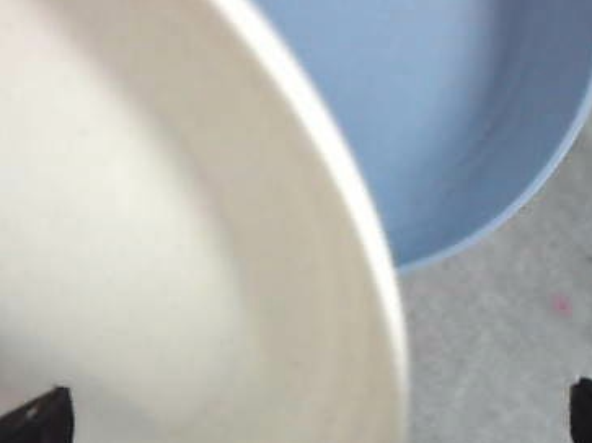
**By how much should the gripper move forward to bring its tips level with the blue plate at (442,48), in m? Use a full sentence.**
Along where the gripper points, the separation between its tips and the blue plate at (442,48) is 0.118 m.

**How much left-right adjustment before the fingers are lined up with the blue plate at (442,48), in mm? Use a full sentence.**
To line the gripper up with the blue plate at (442,48), it needs to move 36 mm right.

